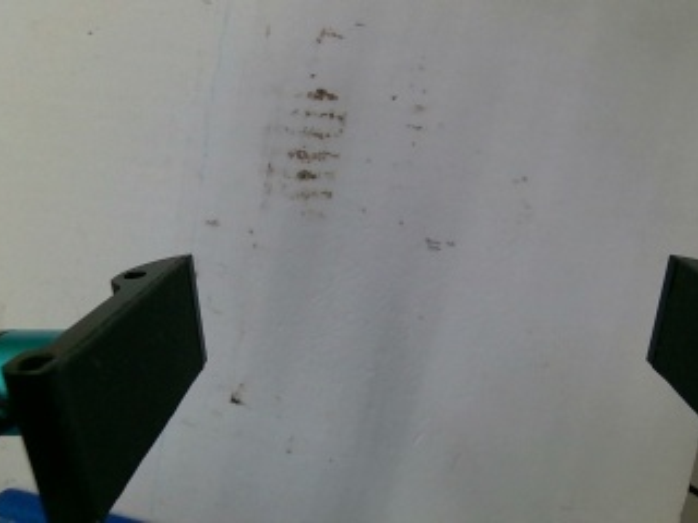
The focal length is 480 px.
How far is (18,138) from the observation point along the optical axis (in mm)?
294

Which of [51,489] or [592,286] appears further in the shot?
[592,286]

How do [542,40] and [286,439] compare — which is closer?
[542,40]

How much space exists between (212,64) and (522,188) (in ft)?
0.615

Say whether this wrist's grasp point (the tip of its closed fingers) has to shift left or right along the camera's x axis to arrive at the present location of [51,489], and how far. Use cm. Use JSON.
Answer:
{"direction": "left", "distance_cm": 5.7}

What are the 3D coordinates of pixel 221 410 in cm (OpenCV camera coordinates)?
(-7.4, 8.7, 28.1)

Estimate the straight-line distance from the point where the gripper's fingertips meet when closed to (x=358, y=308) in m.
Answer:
0.156

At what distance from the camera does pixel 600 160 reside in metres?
0.245

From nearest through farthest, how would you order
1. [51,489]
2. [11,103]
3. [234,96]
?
[51,489] → [234,96] → [11,103]

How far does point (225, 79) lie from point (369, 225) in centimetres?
11.7

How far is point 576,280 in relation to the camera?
24.9 centimetres

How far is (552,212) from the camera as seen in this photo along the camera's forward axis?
25.0cm

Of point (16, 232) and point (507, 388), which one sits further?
point (16, 232)

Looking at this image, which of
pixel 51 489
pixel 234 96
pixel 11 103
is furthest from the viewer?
pixel 11 103

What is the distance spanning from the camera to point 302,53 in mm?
267

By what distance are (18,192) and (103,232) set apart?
58 millimetres

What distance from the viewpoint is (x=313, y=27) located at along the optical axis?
0.870ft

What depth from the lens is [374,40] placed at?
0.854 ft

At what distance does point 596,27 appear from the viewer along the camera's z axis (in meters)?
0.243

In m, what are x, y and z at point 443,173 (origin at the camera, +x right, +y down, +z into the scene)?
(0.052, -0.049, 0.257)

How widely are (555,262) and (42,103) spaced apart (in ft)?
1.014

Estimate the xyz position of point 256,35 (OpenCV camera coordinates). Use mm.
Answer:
(-52, -127, 270)

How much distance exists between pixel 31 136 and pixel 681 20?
1.217 feet

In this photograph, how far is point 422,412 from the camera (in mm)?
264

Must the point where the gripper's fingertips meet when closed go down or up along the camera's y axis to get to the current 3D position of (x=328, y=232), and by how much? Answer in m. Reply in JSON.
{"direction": "up", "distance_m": 0.024}

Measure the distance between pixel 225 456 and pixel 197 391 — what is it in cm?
4.2

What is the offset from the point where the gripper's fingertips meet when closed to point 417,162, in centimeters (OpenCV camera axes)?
(2.0, -6.2, 14.7)
